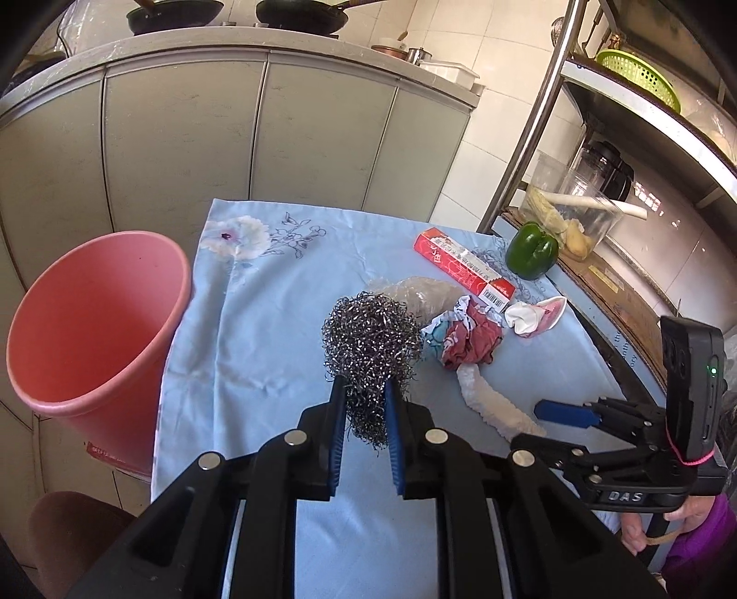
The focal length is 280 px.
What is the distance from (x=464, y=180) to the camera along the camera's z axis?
996 millimetres

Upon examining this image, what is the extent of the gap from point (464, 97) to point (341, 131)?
0.498 m

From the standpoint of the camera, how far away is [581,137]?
1.761ft

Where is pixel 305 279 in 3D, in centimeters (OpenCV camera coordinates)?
(-5.8, -3.1, 26.5)

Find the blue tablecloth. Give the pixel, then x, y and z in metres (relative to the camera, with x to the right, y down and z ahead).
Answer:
(259, 323), at (-0.085, 0.008, 0.214)

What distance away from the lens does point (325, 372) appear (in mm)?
200

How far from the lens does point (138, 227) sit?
21.26 inches

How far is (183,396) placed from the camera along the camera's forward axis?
0.146m

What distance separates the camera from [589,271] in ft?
1.513

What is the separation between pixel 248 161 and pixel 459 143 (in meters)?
0.798

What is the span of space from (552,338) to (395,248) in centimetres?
24.0

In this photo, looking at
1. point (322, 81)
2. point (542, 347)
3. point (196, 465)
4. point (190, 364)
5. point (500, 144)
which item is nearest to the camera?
point (196, 465)

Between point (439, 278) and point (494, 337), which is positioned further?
point (439, 278)

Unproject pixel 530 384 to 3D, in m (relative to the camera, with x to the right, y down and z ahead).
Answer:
(0.166, 0.072, 0.247)

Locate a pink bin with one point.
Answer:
(91, 323)

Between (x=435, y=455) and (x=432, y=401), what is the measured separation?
14.1cm

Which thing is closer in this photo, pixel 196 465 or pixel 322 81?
pixel 196 465

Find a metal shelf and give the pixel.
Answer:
[645, 115]

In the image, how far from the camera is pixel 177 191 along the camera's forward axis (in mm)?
551

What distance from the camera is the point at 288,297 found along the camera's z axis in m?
0.244
